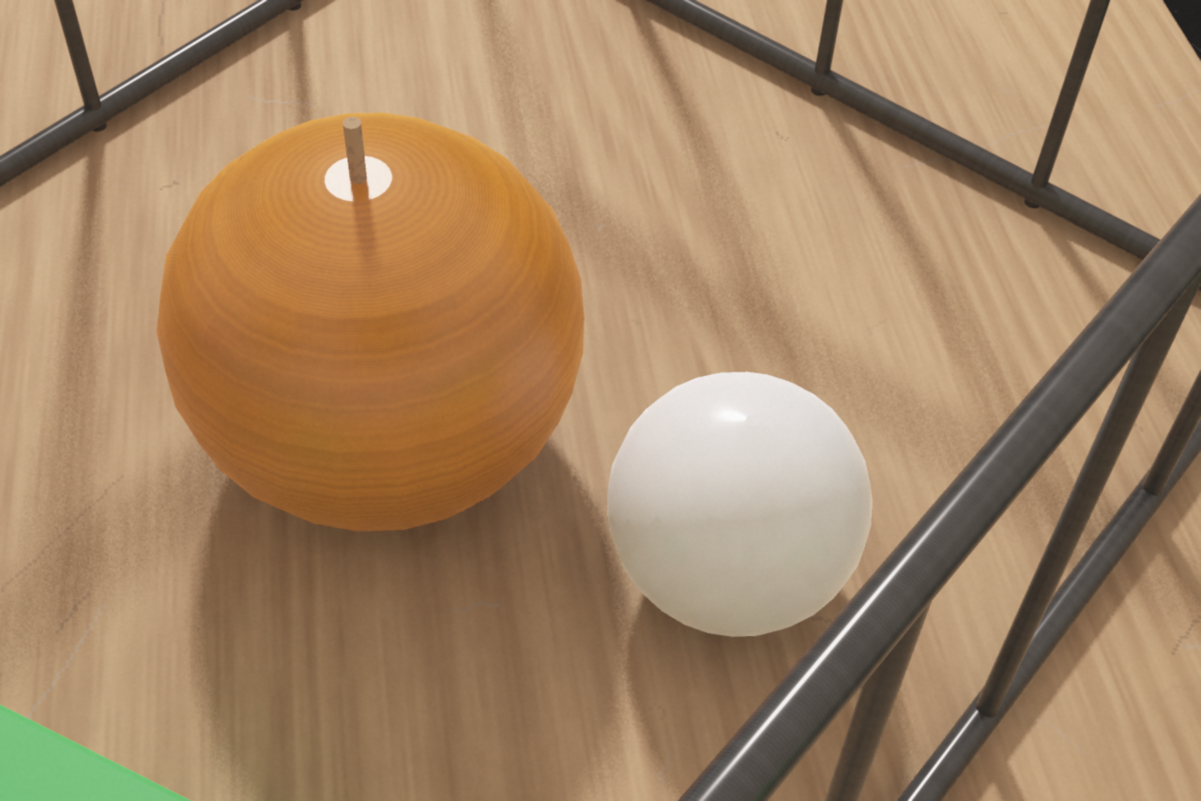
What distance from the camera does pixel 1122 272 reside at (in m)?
0.299

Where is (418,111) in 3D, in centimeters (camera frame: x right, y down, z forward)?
(-3.7, -6.0, 32.2)

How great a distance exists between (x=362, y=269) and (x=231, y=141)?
0.376 feet

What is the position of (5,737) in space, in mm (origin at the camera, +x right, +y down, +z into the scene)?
(-72, 41, 189)

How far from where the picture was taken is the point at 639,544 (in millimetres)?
225

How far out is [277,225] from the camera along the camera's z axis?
21.7 centimetres

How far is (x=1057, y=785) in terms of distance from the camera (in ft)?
0.756

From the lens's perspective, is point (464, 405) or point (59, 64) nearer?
point (464, 405)

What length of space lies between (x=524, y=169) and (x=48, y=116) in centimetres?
9.8

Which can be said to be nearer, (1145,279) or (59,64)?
(1145,279)

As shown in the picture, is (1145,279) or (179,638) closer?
(1145,279)

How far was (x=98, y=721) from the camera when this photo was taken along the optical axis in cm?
23.2

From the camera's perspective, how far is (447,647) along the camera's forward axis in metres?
0.242

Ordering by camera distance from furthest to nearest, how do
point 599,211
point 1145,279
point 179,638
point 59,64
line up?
point 59,64 → point 599,211 → point 179,638 → point 1145,279

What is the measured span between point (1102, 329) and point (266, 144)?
13.5 centimetres

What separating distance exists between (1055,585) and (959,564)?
8.3 cm

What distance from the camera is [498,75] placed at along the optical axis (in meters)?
0.330

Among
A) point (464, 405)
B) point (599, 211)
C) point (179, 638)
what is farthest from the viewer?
point (599, 211)

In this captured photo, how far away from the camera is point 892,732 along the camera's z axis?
0.235 meters

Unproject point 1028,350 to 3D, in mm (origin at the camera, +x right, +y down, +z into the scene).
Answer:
(78, -9, 285)

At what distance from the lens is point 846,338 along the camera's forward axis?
0.937ft

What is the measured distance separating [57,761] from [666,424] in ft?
0.304

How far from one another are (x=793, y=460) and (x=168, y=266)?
0.096 m
